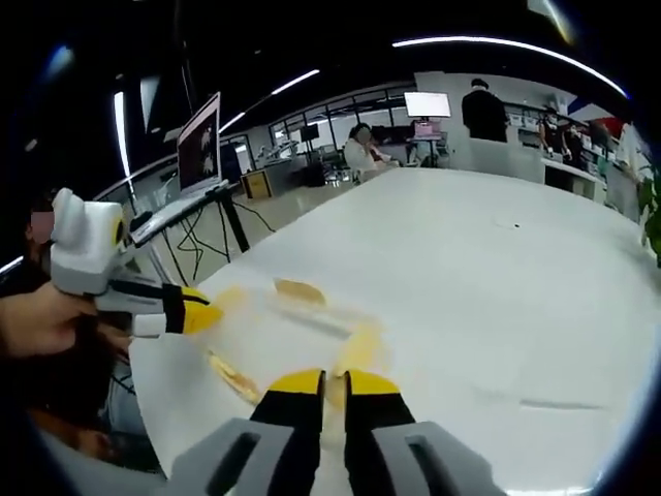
Is point [323, 126] or point [410, 342] the nearer one?

Point [410, 342]

Give the pixel coordinates of the laptop.

[201, 140]

